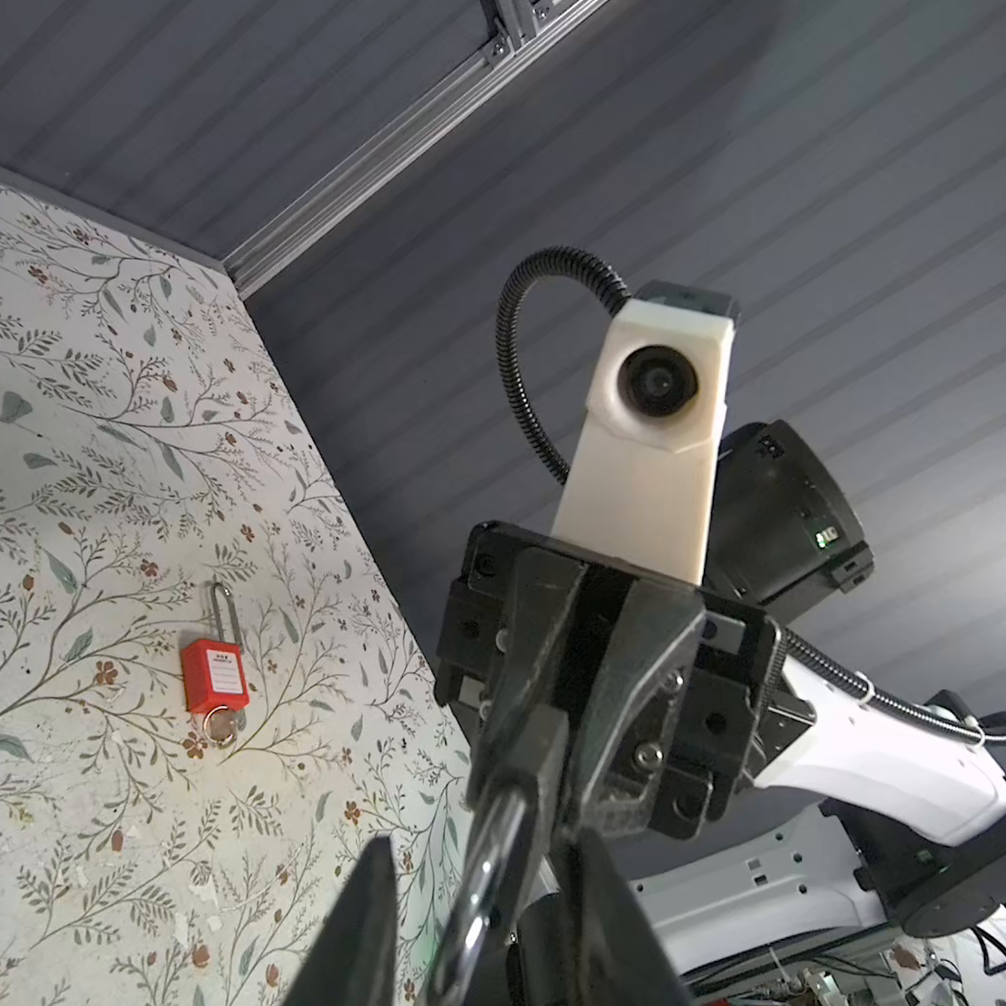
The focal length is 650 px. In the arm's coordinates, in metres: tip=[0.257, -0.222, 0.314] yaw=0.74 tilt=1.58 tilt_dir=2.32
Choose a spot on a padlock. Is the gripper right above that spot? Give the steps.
Padlock: pixel (214, 659)
Spot straight below the gripper: (463, 878)
Gap right in the image ≈ 0.065 m, after correcting for the viewing angle (in raw pixels, the point is left of the landing spot)
Gap up in the image ≈ 0.309 m
Image right, in the arm's axes = (cos(yaw), sin(yaw)) = (cos(0.74), sin(0.74)) = (0.738, 0.674)
Image up, in the arm's axes = (-sin(yaw), cos(yaw)) = (-0.674, 0.738)
Move = gap right · image right + gap up · image up = 0.065 · (0.738, 0.674) + 0.309 · (-0.674, 0.738) = (-0.160, 0.272) m
New position = tip + move = (0.257, -0.222) + (-0.160, 0.272) = (0.097, 0.050) m
Distance to move = √((-0.160)² + 0.272²) = 0.316 m
Lined up (within 0.02 m)? 0.316 ≥ 0.02, so no
